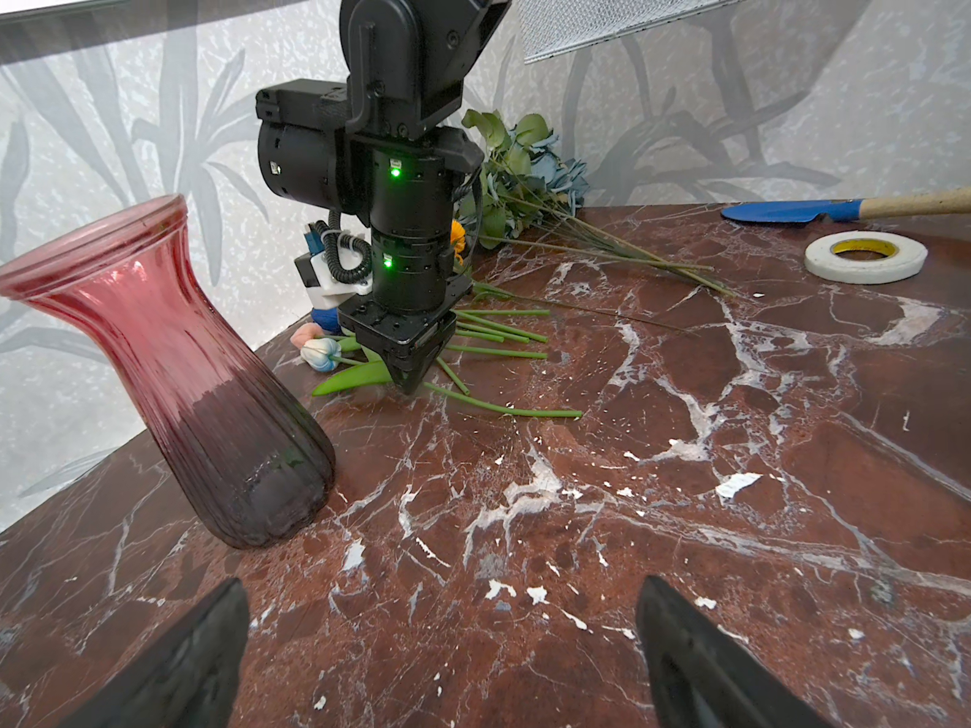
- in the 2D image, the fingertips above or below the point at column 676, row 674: Above
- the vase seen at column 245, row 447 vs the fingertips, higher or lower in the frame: Higher
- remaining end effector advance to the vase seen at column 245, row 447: 6.4 in
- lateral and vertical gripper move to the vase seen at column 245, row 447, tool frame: Left: 5.0 in, then down: 3.2 in
